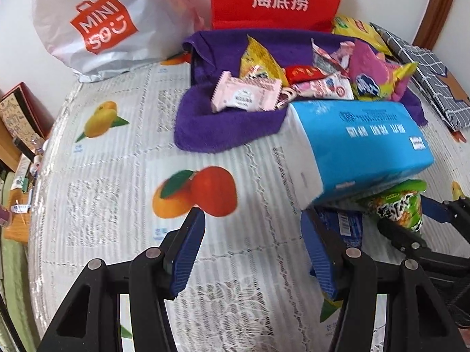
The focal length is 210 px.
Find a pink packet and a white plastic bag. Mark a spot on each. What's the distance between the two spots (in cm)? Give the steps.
Pink packet: at (253, 95), depth ≈ 22.3 cm
White plastic bag: at (110, 11), depth ≈ 18.1 cm
Difference in the image plane ≈ 23.9 cm
Depth difference = 22.3 − 18.1 = 4.2 cm
Distance = √(difference in the image plane² + depth difference²) = √(23.9² + 4.2²) = 24.3 cm
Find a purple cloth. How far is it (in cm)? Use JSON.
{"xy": [202, 130], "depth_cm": 19.3}
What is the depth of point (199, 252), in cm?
16.1
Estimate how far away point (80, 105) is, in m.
0.244
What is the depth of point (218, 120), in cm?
19.1
